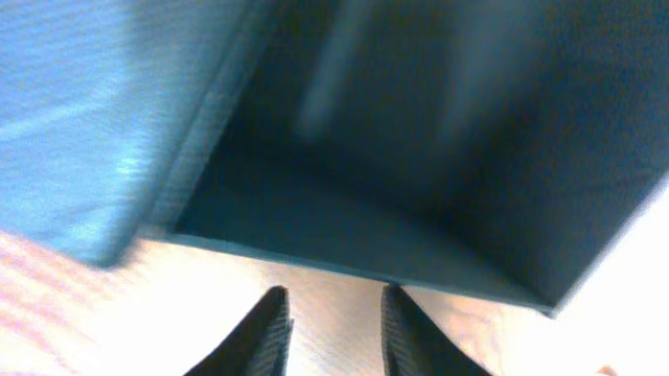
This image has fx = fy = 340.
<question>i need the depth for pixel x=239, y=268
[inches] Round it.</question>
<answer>6 inches</answer>
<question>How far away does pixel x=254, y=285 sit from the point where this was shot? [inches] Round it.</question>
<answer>7 inches</answer>
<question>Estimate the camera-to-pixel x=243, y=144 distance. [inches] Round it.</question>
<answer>5 inches</answer>
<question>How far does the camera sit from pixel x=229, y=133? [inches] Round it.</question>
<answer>5 inches</answer>
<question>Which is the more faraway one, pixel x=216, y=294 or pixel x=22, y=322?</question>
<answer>pixel x=216, y=294</answer>
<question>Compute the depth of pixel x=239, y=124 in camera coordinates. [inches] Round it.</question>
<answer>5 inches</answer>
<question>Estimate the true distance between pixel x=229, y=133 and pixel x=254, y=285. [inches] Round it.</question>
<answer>3 inches</answer>
